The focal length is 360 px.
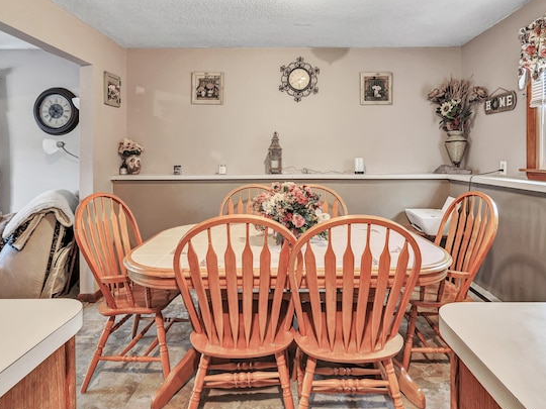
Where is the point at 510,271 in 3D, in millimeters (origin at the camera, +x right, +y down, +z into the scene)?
(1781, 500, 2678)

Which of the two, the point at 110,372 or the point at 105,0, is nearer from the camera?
the point at 110,372

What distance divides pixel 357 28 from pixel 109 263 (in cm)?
270

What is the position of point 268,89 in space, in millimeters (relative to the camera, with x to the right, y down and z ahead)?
(-44, -1186, 3743)

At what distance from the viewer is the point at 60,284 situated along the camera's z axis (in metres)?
3.12

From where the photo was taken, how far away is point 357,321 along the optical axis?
4.72ft

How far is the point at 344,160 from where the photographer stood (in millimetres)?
3789

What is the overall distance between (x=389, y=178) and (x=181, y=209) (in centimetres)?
212

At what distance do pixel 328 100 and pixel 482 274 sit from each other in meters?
2.18

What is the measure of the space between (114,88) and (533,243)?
12.2 ft

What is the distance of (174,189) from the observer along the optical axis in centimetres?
373

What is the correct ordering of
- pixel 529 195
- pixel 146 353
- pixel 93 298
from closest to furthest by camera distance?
pixel 146 353 → pixel 529 195 → pixel 93 298

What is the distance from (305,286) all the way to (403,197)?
2419 mm

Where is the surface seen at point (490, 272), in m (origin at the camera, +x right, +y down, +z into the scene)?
(1.80, 0.56, 2.95)

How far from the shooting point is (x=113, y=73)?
3.54 metres

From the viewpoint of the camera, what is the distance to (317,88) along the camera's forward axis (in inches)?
146

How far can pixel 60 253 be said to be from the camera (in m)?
3.10

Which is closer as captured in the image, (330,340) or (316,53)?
(330,340)

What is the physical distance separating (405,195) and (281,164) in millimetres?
1299

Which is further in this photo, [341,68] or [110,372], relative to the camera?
[341,68]

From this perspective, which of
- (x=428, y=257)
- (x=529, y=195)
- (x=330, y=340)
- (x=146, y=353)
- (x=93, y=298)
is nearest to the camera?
(x=330, y=340)

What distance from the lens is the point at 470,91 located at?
3433 mm

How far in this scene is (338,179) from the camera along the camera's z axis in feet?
11.9
